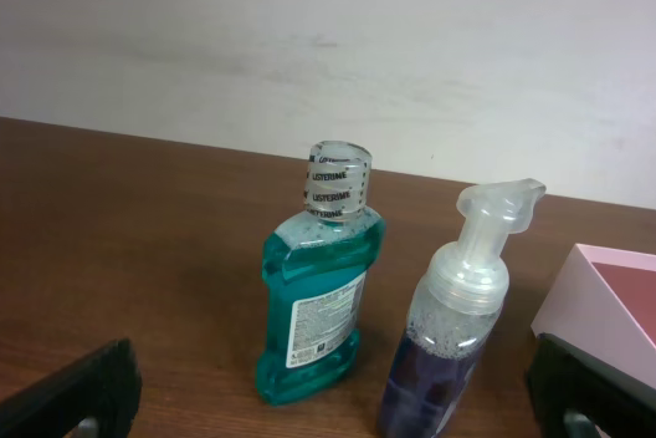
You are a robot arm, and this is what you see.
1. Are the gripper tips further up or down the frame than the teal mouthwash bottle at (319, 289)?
Down.
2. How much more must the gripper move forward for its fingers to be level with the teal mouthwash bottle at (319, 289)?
10.7 cm.
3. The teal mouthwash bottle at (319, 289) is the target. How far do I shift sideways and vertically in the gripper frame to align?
Left by 0.9 cm; down by 5.9 cm.
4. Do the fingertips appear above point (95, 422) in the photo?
Yes.
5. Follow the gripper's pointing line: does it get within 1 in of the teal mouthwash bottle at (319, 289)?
No.
